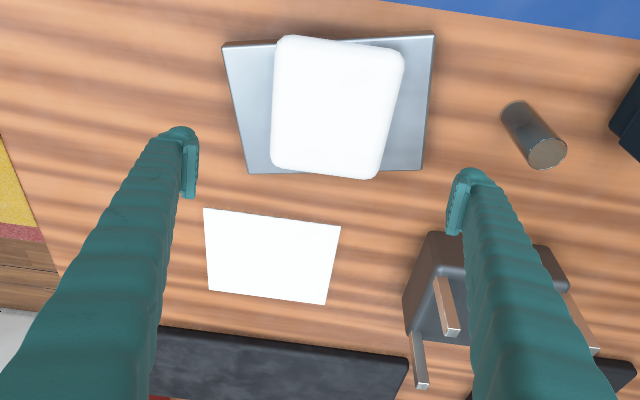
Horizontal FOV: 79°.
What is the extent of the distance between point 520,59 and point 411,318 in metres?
0.366

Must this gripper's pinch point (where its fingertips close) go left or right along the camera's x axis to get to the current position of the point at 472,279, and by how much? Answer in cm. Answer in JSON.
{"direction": "right", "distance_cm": 6.1}

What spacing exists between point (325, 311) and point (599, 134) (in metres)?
0.476

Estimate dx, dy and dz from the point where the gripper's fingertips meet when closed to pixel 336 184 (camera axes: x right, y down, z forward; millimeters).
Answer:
(18, -3, 218)

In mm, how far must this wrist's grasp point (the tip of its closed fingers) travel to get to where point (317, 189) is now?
226

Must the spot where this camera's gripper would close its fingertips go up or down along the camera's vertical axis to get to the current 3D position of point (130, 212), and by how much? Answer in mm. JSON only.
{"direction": "down", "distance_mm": 22}

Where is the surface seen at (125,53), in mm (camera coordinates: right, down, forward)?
(-216, -163, 434)

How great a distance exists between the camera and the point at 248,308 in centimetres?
69.3

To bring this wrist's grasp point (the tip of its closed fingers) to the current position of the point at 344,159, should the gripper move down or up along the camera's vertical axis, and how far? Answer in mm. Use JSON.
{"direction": "up", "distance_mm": 27}

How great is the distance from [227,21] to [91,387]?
1.342 feet

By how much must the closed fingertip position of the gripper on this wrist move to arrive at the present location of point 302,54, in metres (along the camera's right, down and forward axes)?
(-0.020, -0.120, 0.067)

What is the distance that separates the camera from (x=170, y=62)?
0.437m

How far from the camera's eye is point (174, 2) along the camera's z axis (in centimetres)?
39.9

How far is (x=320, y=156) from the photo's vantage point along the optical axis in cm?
43.3

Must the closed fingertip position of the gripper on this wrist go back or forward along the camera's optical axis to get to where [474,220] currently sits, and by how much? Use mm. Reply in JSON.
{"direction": "back", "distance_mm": 90}

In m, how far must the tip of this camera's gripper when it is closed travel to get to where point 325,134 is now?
0.125

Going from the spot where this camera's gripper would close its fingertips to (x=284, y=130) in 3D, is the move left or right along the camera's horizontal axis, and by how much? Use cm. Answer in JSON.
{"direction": "left", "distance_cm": 4.2}

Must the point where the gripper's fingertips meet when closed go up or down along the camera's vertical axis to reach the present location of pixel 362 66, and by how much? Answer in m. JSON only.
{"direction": "up", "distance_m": 0.109}

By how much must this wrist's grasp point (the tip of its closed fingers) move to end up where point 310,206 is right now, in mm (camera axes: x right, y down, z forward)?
(-17, 27, 244)

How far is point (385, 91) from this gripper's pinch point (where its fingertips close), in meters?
0.135
